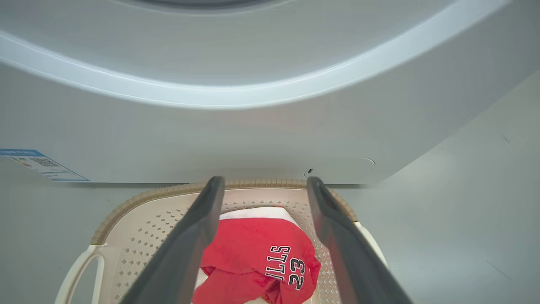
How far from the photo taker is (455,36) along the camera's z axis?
139 millimetres

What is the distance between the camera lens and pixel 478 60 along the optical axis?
15.5 cm

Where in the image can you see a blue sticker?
(37, 162)

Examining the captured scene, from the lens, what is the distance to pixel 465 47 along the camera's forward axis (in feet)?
0.481

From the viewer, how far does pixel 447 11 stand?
128 mm

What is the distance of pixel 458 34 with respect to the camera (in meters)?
0.138

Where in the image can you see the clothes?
[257, 261]

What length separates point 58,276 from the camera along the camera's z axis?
216mm
